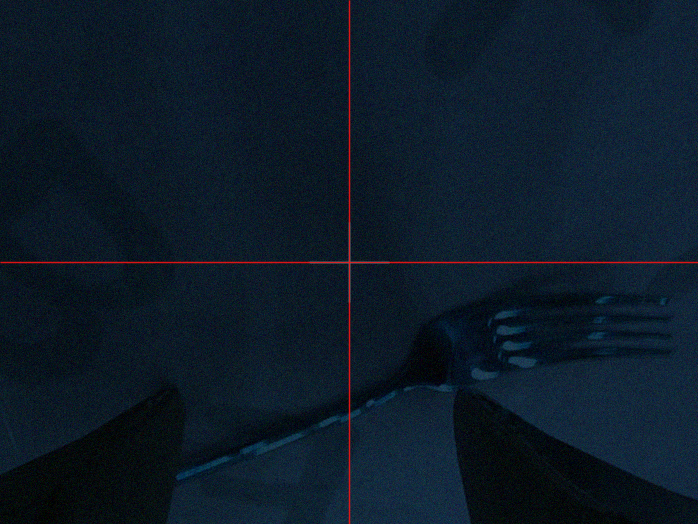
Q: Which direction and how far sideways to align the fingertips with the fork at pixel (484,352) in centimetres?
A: It's 4.2 centimetres right.
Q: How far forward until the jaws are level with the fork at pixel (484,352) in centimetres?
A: 0.8 centimetres.
